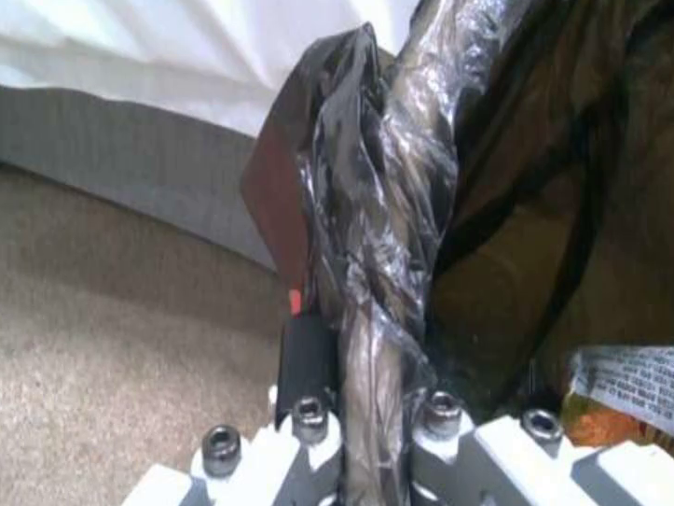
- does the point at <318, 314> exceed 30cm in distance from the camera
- no
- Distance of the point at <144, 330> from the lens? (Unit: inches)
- The depth is 21.7in.
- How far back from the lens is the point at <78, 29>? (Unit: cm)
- Around 35.2cm.
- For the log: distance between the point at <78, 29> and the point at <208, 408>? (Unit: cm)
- Somewhere around 32.0cm.
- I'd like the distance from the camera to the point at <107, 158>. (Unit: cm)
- Somewhere near 58.8cm.
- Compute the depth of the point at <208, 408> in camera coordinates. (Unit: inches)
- The camera is 20.4in from the point at <208, 408>.
